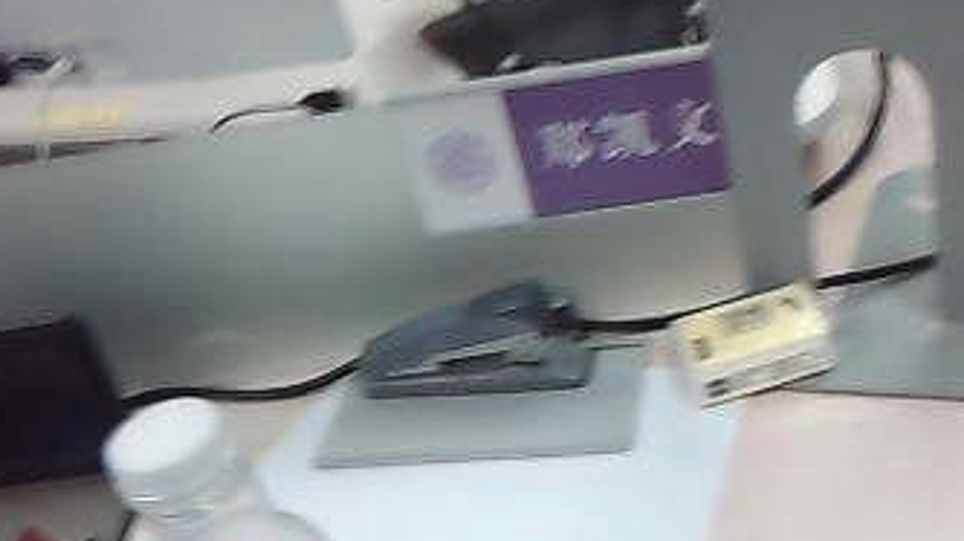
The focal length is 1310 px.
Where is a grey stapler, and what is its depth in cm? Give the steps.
Location: (510, 339)
Opposite edges: (370, 346), (575, 333)
Span in pixels = √((575 − 370)² + (346 − 333)²) = 205 px
Physical span ≈ 12.0 cm
Depth = focal length × physical span ÷ span in pixels = 1310 × 12.0 ÷ 205 = 76.7 cm
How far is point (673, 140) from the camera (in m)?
0.706
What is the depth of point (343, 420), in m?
0.767
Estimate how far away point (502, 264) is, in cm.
76.3
